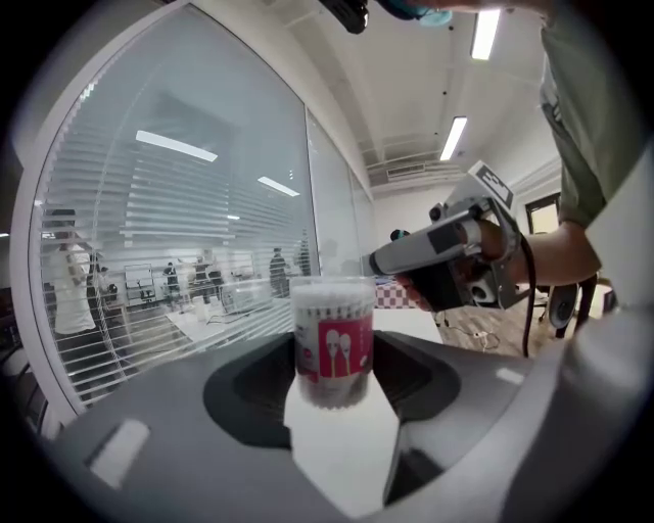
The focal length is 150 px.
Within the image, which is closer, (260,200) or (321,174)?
(260,200)

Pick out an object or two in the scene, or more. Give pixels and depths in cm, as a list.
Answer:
- upright cotton swab container (333, 348): 7.1 cm

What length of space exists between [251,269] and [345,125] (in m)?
2.60

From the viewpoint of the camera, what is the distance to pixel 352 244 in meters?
1.55

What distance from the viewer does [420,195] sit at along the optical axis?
3.31 m

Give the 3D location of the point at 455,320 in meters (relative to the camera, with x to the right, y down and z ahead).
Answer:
(1.900, 0.918, 1.823)

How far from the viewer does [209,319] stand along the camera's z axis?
343 mm

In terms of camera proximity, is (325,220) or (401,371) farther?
(325,220)

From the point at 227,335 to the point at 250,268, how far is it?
0.23m

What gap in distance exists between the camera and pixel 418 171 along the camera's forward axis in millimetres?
2762

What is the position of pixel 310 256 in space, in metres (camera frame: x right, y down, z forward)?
(-0.095, -0.011, 0.827)

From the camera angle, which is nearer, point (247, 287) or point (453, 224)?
point (453, 224)

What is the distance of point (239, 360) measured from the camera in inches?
1.97

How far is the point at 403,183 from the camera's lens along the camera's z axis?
10.111ft

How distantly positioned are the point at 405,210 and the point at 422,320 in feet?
11.39

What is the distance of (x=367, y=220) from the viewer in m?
2.54

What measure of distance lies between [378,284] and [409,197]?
9.478 ft

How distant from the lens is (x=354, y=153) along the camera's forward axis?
212.6cm
